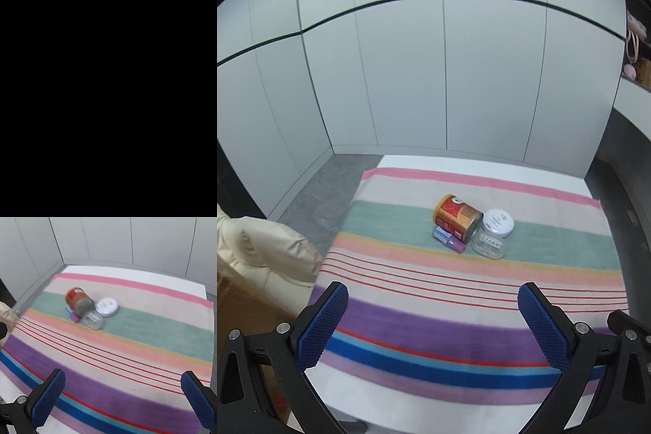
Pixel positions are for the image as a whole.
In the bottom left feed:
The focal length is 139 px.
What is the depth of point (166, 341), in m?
0.29
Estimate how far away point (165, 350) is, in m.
0.28
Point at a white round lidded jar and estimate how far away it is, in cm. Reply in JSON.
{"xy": [107, 306], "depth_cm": 33.8}
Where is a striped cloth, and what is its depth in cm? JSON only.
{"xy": [121, 369], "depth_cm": 26.6}
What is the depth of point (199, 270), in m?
0.89
